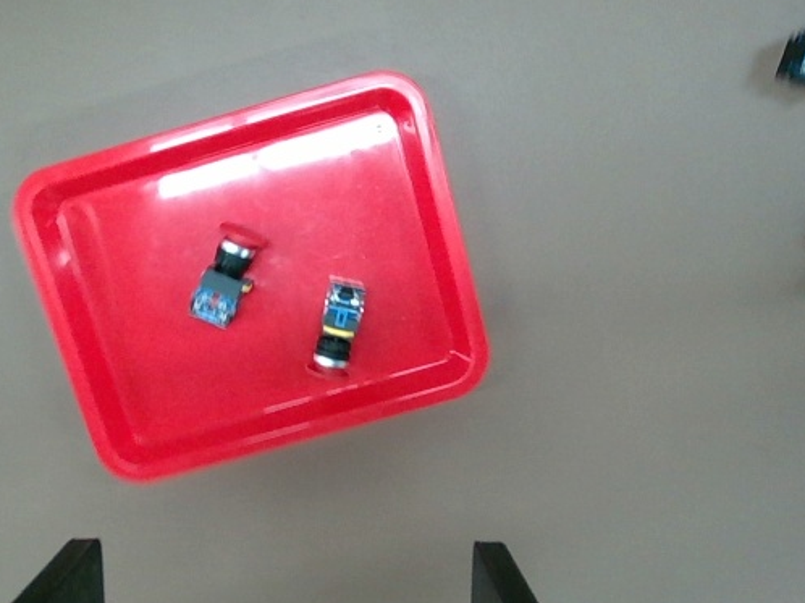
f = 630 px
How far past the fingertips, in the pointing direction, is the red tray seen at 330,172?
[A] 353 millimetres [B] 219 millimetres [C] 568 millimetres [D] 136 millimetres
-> A
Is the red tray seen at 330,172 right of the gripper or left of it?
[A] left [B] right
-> B
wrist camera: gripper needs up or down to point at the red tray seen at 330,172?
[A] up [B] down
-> A
